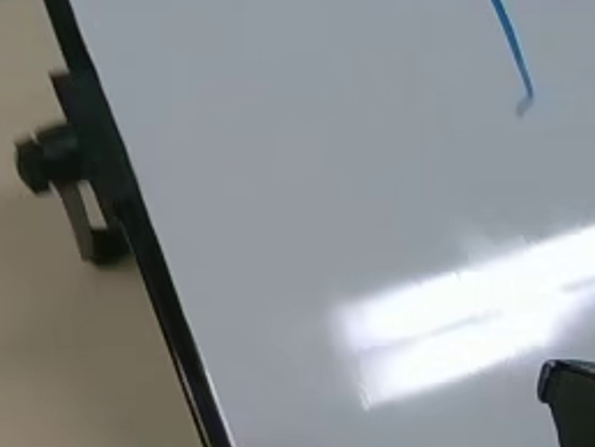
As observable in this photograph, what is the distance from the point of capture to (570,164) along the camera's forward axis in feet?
0.787

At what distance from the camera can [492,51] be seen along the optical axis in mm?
245

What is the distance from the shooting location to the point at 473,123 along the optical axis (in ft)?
0.786

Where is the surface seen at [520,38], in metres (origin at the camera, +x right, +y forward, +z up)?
(0.056, 0.247, 0.047)

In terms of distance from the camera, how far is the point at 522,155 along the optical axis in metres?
0.239

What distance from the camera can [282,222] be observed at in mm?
224

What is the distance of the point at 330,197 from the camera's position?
228 mm

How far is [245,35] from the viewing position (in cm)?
23.6

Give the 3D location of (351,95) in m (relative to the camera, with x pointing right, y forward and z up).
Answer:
(0.013, 0.237, 0.032)

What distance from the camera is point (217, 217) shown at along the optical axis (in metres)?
0.222

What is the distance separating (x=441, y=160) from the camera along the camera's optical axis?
0.236 metres
